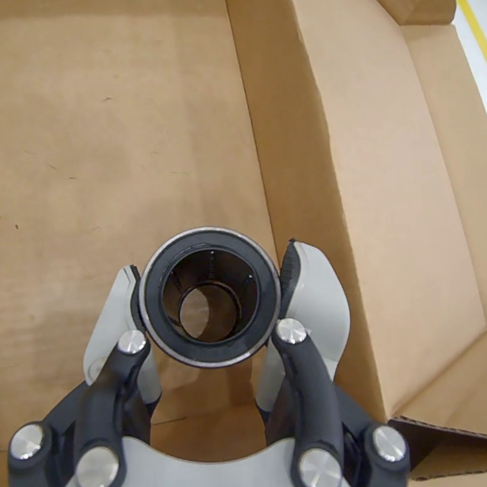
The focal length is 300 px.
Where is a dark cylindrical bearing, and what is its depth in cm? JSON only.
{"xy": [222, 306], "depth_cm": 18.3}
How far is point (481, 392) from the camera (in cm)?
13.7
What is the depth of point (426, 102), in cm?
27.0
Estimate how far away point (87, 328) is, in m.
0.169
